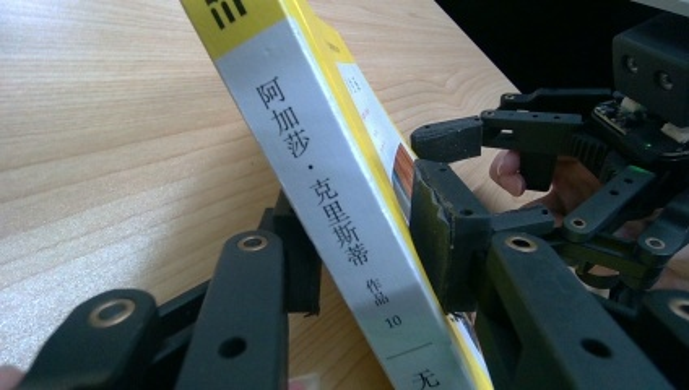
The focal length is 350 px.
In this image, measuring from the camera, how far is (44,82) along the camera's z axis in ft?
0.444

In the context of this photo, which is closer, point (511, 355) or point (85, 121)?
point (511, 355)

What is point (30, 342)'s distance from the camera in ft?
0.309

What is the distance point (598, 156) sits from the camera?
171 millimetres

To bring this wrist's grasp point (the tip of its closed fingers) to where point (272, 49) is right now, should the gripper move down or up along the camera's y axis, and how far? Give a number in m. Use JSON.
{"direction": "up", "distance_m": 0.034}

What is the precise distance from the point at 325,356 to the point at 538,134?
0.154 meters

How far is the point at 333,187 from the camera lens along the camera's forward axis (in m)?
0.072

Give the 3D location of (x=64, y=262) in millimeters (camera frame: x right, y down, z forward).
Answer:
(-86, 21, 107)

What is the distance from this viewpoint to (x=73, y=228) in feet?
0.373

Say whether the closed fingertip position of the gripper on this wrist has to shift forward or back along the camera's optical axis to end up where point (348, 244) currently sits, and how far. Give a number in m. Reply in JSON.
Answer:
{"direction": "back", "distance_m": 0.039}

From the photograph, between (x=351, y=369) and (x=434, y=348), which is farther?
(x=351, y=369)

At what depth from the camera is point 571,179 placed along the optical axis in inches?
8.02

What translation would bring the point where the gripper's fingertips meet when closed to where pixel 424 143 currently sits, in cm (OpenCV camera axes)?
(3.5, -3.5, 8.2)

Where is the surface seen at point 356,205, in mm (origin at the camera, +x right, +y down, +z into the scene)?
(3, 2, 72)

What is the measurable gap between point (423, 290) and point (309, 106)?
0.045 m

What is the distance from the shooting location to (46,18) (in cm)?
15.1

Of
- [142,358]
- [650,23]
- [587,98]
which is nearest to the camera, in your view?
[142,358]

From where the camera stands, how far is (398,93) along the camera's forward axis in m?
0.287

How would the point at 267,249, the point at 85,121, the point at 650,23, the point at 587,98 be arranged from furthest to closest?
1. the point at 587,98
2. the point at 650,23
3. the point at 85,121
4. the point at 267,249

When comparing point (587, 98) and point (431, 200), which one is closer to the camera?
point (431, 200)

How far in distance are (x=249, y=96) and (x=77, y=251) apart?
0.086 m

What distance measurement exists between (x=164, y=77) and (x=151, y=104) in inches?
0.81

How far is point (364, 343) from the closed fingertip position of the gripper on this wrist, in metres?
0.065

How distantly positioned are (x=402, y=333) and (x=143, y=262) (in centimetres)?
9.1

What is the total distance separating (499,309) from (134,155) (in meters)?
0.138

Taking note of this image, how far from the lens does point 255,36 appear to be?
6.7 cm

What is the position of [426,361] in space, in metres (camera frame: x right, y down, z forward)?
(0.019, 0.039, 0.081)
